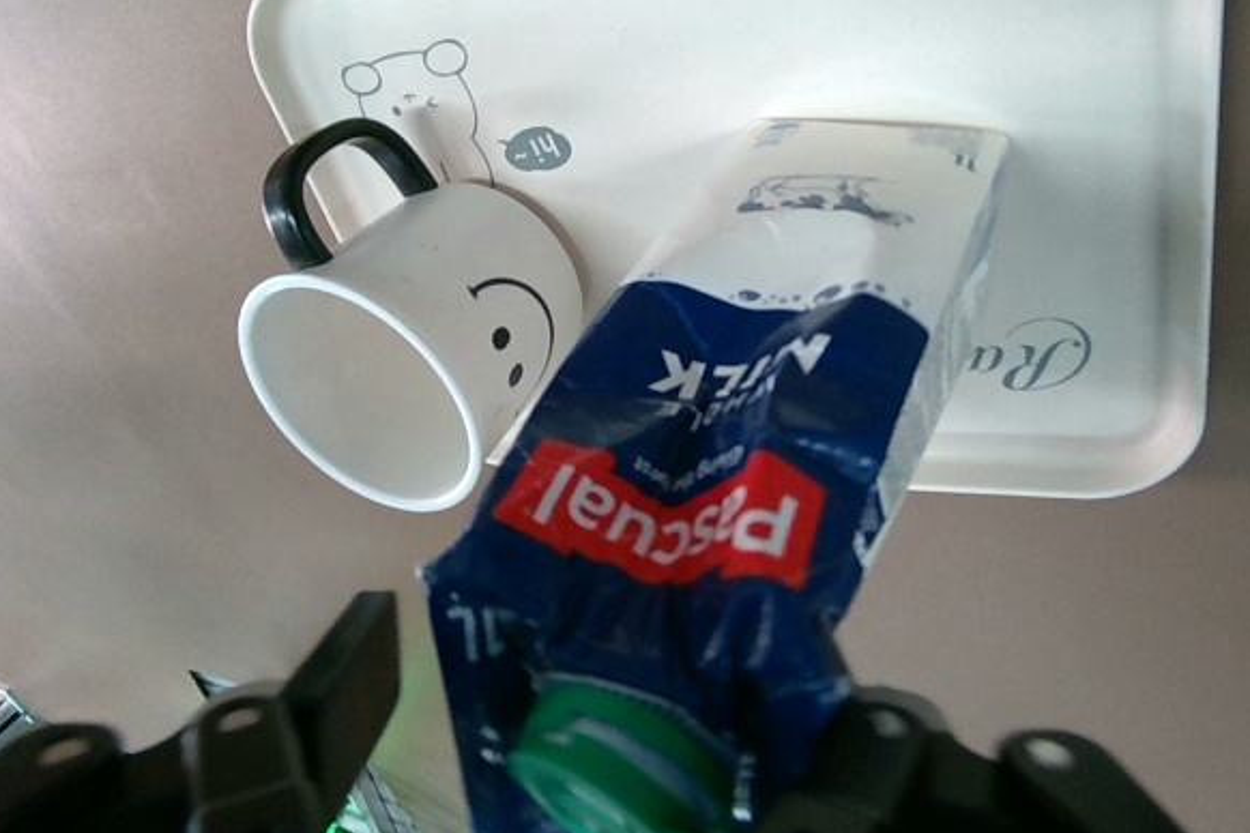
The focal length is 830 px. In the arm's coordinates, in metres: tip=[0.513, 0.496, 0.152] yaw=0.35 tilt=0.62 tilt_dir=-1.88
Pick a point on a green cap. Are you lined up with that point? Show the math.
Green cap: pixel (613, 756)
Spot straight below the gripper: (794, 270)
Error right in the picture ≈ 0.023 m (measured in the arm's xy plane; from this camera angle, the point appears left of the landing spot)
Error up in the picture ≈ 0.033 m (measured in the arm's xy plane; from this camera angle, the point appears below the landing spot)
Picture right, in the arm's axes = (cos(yaw), sin(yaw)) = (cos(0.35), sin(0.35)) = (0.939, 0.343)
Picture up, in the arm's axes = (-sin(yaw), cos(yaw)) = (-0.343, 0.939)
Move = error right · picture right + error up · picture up = 0.023 · (0.939, 0.343) + 0.033 · (-0.343, 0.939) = (0.010, 0.039) m
Target = tip + move = (0.513, 0.496) + (0.010, 0.039) = (0.523, 0.535) m
Length of the move = √(0.010² + 0.039²) = 0.040 m
Lined up (within 0.02 m)? 0.040 ≥ 0.02, so no
